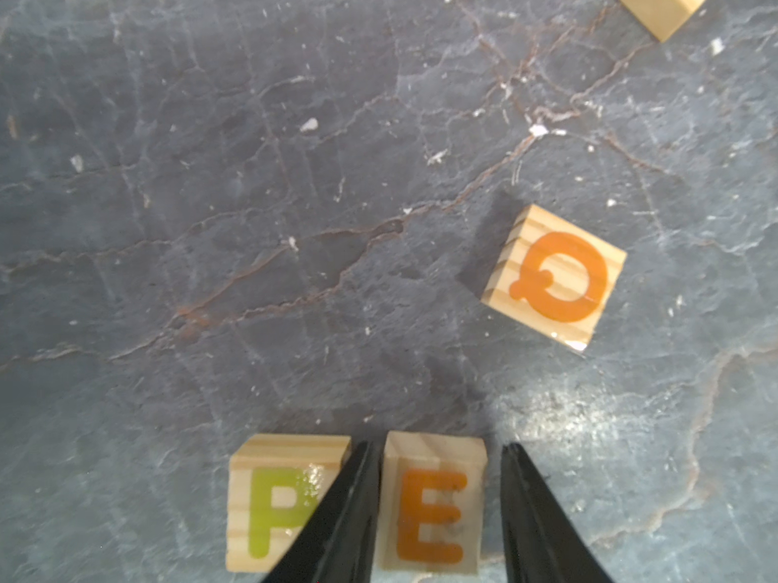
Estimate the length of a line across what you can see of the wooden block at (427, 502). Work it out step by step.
Physical span ≈ 2.8 cm
Opposite edges: (380, 499), (483, 507)
Span in the image = √((483 - 380)² + (507 - 499)²) = 103 px
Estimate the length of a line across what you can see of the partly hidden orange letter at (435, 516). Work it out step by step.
Physical span ≈ 1.7 cm
Opposite edges: (399, 514), (460, 518)
Span in the image = √((460 - 399)² + (518 - 514)²) = 61 px
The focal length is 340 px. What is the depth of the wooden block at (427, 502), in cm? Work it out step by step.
Depth = focal length × physical span / span in the image = 340 × 2.8 / 103 = 9.2 cm
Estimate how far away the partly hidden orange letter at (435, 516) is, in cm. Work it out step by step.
Depth = focal length × physical span / span in the image = 340 × 1.7 / 61 = 9.5 cm
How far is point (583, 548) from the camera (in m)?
0.061
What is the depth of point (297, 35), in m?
0.104
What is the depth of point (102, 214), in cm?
10.3
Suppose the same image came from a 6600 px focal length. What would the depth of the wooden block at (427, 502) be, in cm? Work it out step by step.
Depth = focal length × physical span / span in the image = 6600 × 2.8 / 103 = 179.4 cm
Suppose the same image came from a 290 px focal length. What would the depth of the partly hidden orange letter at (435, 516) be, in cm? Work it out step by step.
Depth = focal length × physical span / span in the image = 290 × 1.7 / 61 = 8.1 cm
